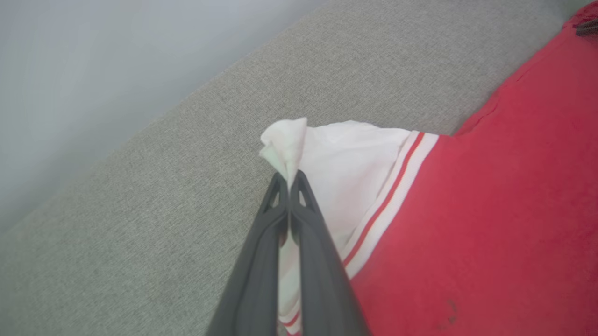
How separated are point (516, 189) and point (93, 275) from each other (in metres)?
0.33

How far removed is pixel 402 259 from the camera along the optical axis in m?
0.15

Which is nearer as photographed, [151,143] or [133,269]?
[133,269]

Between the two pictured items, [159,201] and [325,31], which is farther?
[325,31]

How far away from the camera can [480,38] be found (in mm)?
223

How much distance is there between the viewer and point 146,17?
0.815ft

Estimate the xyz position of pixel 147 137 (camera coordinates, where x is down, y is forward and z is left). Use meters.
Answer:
(-0.022, 0.217, 0.148)

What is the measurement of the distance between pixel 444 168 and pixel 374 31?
0.16 meters

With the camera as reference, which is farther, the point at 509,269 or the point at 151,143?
the point at 151,143

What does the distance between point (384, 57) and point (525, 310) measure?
22.7 cm

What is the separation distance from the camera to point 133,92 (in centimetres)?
30.5

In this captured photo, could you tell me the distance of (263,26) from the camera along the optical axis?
1.142 ft

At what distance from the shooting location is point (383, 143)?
0.568 feet

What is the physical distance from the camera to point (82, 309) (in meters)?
0.16

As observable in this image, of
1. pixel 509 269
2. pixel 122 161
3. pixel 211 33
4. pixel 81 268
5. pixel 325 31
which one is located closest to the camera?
pixel 509 269

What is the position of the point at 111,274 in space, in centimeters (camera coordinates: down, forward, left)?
(8.8, 16.5, 14.3)

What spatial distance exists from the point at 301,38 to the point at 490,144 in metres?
0.20

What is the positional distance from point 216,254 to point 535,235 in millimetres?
228

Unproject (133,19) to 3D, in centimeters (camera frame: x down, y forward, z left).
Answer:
(-15.6, 24.3, 18.5)

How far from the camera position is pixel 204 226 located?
6.81 inches

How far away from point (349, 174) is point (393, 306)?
90 mm

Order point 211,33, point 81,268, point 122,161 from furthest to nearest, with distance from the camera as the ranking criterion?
point 211,33 > point 122,161 > point 81,268

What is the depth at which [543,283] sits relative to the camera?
0.14 m
